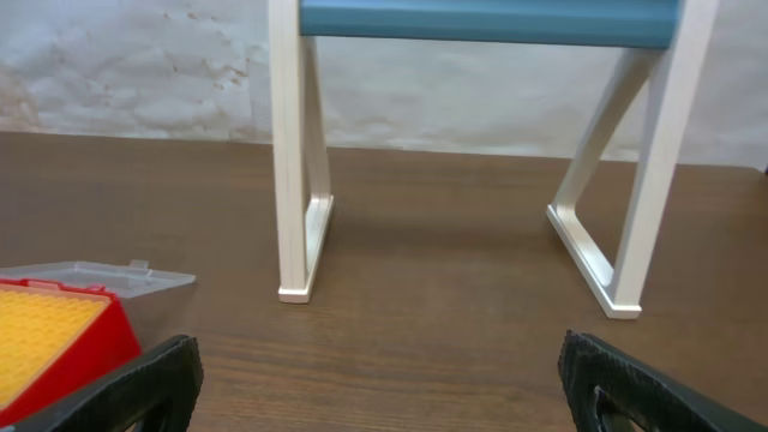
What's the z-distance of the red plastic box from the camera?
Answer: I'd say 255 mm.
